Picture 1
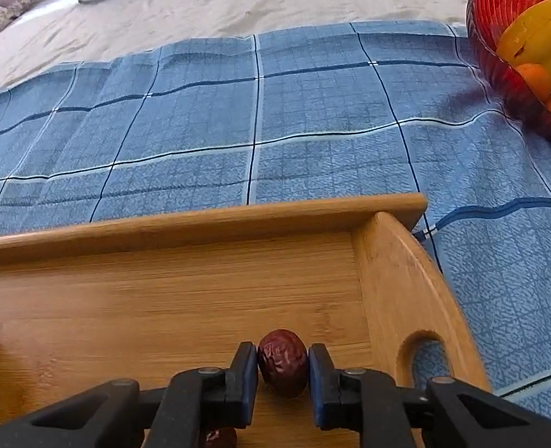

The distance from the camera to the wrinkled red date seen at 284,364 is 13.7cm.
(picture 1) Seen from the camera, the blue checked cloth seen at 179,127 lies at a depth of 32.0cm.
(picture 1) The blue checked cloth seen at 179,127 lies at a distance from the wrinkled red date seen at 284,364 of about 23.9cm.
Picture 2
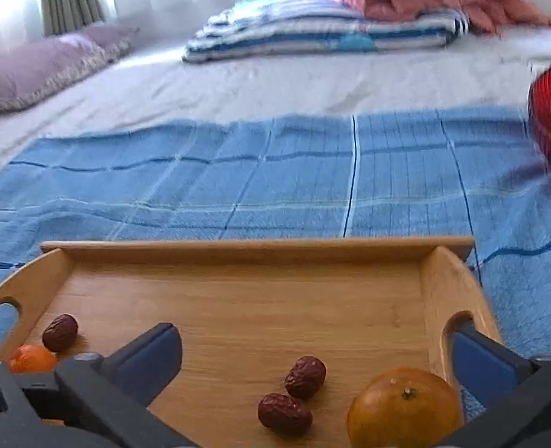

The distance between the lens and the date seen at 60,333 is 29.6cm.
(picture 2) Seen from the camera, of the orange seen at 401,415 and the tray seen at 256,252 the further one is the tray.
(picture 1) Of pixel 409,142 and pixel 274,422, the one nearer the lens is pixel 274,422.
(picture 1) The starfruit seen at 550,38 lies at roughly 27.1cm from the camera.
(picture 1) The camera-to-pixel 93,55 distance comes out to 52.8cm.
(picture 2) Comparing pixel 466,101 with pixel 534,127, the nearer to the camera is pixel 534,127.
